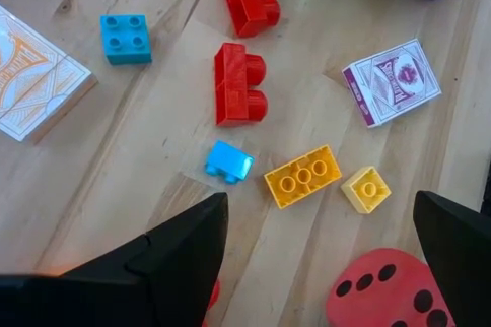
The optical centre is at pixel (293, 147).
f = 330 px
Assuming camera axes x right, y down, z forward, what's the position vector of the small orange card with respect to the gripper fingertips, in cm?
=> (-19.5, -6.7, 11.5)
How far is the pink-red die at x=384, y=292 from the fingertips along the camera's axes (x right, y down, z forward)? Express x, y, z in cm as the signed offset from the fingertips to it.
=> (5.7, 8.8, 13.2)
